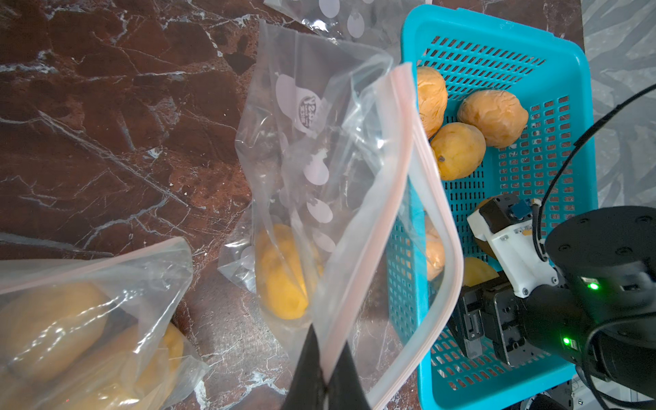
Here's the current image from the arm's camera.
Operator: How far away from the viewer does the spot at pixel [573, 15] sit?
Robot: 17.4 in
Operator: How far away from the viewer does the spot at pixel [202, 26] sit?
Robot: 9.6 in
Operator: How far away from the viewer does the spot at pixel [195, 15] sit?
Robot: 9.5 in
Operator: How far away from the viewer does the spot at pixel [83, 40] sit?
Robot: 8.4 in
Operator: How far away from the viewer does the spot at pixel [91, 184] sit?
Robot: 8.4 in
Operator: How far away from the viewer does the spot at pixel [412, 226] sit?
Robot: 7.6 in
